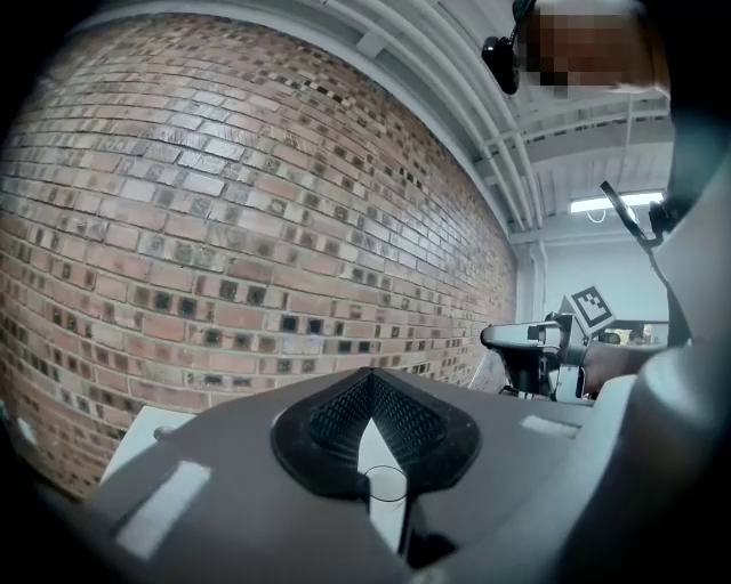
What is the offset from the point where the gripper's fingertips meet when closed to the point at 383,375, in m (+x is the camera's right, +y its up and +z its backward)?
(0.001, 0.001, 0.012)

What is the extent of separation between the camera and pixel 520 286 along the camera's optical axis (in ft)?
8.17

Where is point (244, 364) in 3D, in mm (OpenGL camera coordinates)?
(-316, -195, -368)

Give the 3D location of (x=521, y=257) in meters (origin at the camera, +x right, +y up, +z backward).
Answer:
(2.814, 0.586, -2.523)

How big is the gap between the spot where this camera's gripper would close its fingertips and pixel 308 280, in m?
0.41

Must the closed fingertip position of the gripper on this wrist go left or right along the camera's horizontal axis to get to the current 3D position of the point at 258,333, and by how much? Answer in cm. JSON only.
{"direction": "left", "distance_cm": 28.8}

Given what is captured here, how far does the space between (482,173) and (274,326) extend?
7.558ft

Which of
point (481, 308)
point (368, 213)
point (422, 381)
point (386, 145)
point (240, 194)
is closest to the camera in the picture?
point (422, 381)

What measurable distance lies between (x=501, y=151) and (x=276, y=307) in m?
1.85

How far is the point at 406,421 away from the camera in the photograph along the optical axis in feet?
0.24

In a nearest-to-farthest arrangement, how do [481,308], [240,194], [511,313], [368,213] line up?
[240,194] < [368,213] < [481,308] < [511,313]

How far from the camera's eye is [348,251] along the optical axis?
547mm

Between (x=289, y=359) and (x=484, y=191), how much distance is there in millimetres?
2172

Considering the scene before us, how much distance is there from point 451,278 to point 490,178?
152.3cm

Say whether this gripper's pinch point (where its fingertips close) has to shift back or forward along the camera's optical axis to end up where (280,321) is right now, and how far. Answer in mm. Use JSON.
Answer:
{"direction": "forward", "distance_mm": 316}

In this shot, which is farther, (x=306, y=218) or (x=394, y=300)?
(x=394, y=300)

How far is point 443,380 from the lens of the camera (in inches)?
36.48

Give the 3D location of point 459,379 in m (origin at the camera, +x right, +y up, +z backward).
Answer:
(0.656, -0.647, -1.066)

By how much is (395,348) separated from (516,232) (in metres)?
2.80

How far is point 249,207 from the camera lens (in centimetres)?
37.1

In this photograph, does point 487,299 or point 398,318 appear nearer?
point 398,318

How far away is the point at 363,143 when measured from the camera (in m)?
0.58

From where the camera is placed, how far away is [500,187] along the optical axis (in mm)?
1723

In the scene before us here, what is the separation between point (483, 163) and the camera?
4.797ft

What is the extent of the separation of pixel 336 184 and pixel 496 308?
186.9cm

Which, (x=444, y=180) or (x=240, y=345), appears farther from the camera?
(x=444, y=180)

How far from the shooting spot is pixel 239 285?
366mm
